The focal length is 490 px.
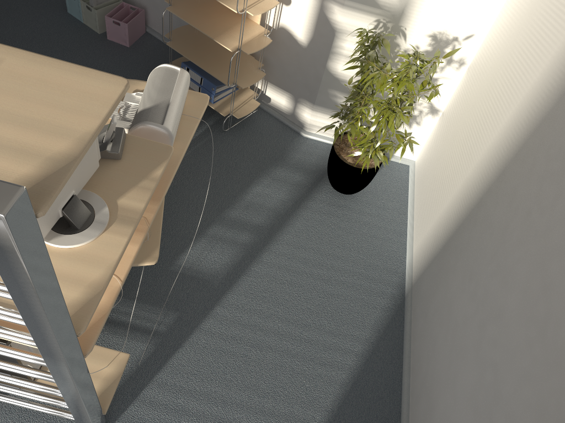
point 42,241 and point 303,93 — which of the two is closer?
point 42,241

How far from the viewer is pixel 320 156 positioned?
3366mm

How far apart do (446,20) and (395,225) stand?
48.2 inches

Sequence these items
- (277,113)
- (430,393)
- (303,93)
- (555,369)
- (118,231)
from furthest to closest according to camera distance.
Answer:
1. (277,113)
2. (303,93)
3. (430,393)
4. (118,231)
5. (555,369)

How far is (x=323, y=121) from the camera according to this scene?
336 cm

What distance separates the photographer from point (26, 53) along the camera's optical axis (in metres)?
1.26

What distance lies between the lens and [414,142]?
270cm

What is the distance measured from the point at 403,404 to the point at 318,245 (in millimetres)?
971

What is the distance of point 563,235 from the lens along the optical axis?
151 centimetres

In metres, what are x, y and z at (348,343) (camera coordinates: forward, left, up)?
(2.54, -0.34, -0.69)

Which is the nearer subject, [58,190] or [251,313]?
[58,190]

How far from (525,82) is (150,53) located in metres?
2.71

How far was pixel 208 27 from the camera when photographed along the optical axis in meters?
2.96

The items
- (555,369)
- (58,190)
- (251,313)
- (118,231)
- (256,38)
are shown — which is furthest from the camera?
(256,38)

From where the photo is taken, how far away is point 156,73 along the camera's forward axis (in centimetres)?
223

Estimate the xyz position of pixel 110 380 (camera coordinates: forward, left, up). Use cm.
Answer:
(208, 73, -72)

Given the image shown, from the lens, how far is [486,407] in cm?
168

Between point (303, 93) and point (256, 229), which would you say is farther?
point (303, 93)

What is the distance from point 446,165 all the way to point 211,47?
1.71 m

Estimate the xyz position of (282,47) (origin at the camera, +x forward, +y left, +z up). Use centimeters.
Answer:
(316, 0, 106)

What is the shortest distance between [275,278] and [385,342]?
677mm

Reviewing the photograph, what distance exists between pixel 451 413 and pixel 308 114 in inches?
82.7

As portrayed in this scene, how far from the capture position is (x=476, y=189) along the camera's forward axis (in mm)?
2260
